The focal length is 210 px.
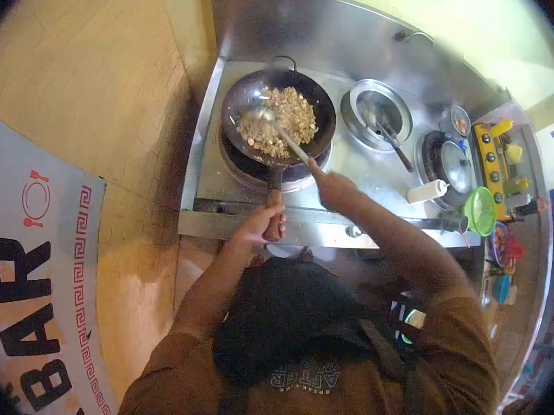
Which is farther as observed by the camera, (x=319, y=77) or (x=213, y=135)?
(x=319, y=77)

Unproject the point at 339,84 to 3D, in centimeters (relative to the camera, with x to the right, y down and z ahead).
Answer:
(26.6, -51.5, 76.1)

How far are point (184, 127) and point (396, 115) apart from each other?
1.108 metres

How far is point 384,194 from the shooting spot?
0.721 metres

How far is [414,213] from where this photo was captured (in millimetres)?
748

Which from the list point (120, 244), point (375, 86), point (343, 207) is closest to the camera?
point (343, 207)

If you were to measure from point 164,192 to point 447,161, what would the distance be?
127.3 centimetres

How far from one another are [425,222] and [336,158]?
1.569ft

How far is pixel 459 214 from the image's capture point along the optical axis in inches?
26.83

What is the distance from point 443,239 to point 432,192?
9.56 inches

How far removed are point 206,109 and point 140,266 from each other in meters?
0.677

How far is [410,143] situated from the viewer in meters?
0.786

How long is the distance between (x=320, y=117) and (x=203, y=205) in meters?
0.479

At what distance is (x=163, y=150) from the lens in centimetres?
85.5

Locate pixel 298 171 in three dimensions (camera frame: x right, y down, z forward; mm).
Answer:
(65, -109, 648)

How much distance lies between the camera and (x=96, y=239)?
45.9cm

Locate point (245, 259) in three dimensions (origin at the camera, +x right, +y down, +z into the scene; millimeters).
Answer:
(-71, 118, 474)

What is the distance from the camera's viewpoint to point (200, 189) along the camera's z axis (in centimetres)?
65.8

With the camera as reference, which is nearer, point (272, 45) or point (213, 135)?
point (213, 135)

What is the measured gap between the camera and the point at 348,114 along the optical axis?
75.6 centimetres

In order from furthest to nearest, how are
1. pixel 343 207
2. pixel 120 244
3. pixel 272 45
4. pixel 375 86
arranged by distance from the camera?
pixel 272 45 → pixel 375 86 → pixel 120 244 → pixel 343 207

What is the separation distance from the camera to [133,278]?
0.673m

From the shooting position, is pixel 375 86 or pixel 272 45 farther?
pixel 272 45
